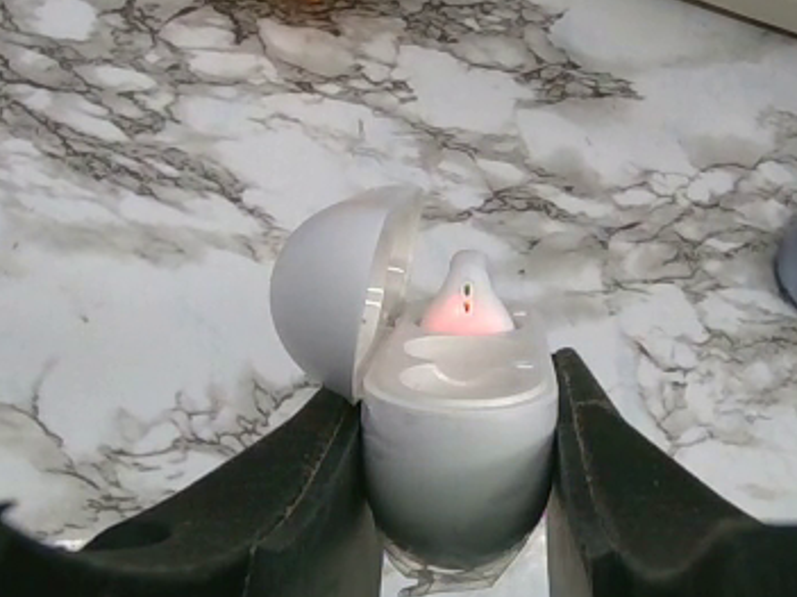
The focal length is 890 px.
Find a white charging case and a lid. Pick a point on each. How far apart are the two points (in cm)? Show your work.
White charging case: at (448, 375), depth ≈ 10.6 cm
Lid: at (337, 284), depth ≈ 10.0 cm
Gap in the image plane ≈ 1.6 cm
Depth gap = 10.6 − 10.0 = 0.6 cm
Distance = √(gap in the image plane² + depth gap²) = √(1.6² + 0.6²) = 1.7 cm
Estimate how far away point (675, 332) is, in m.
0.385
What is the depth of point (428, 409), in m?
0.097
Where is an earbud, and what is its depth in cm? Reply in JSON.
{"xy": [464, 307], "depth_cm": 13.0}
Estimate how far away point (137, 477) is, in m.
0.269
